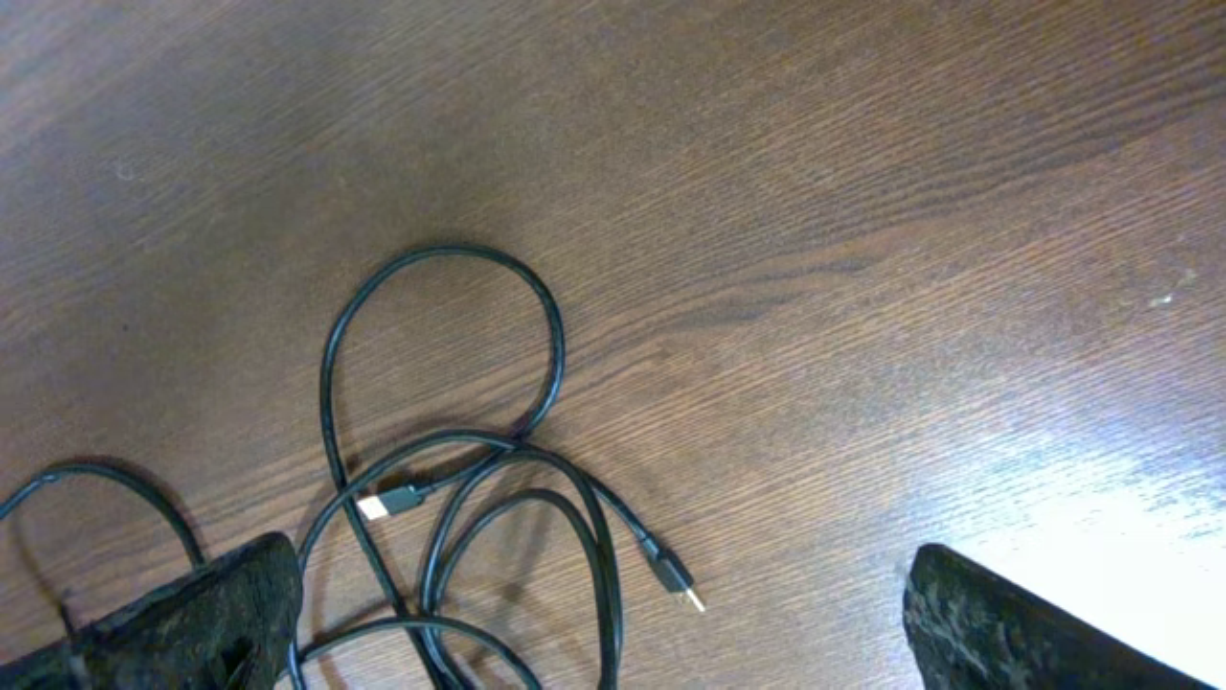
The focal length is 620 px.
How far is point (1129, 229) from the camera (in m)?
0.252
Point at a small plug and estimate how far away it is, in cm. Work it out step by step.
Position in the image: (665, 564)
Opposite edges: (648, 538), (693, 606)
Size in the image = √((693 − 648)² + (606 − 538)²) = 82 px
Physical size ≈ 3.8 cm
Distance from the camera = focal length × physical size ÷ size in the image = 620 × 3.8 ÷ 82 = 28.7 cm
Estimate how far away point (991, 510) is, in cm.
26.0
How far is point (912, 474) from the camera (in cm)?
26.7
